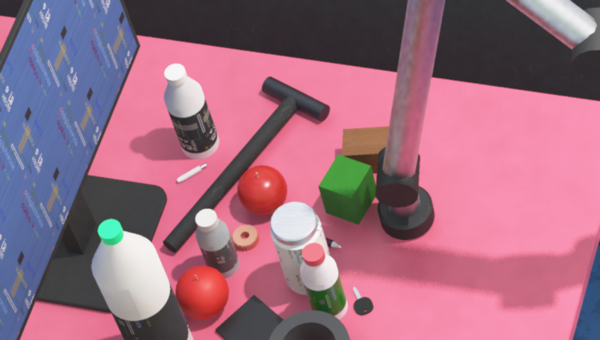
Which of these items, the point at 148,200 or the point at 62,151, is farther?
the point at 148,200

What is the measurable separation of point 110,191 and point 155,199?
7.3cm

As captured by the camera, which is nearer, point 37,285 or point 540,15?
point 540,15

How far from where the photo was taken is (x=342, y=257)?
2.908m

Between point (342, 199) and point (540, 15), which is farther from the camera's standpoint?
point (342, 199)

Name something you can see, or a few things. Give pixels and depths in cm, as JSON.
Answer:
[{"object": "gear", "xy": [244, 233], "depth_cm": 295.1}]

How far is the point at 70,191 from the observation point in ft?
9.435

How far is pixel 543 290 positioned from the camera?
9.251ft

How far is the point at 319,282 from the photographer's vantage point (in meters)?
2.767

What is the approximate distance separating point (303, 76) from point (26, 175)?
55.0cm

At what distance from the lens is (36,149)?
2.750 metres

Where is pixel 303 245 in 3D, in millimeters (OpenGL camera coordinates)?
(5, -102, -2780)

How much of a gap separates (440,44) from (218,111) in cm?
41.7

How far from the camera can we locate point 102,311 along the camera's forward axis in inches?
115.02

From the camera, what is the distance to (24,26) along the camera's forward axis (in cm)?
266.3

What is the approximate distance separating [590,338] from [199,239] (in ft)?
3.154

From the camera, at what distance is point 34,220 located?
9.102 ft

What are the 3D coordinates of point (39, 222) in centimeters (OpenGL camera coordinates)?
(-35.5, -7.1, -279.3)
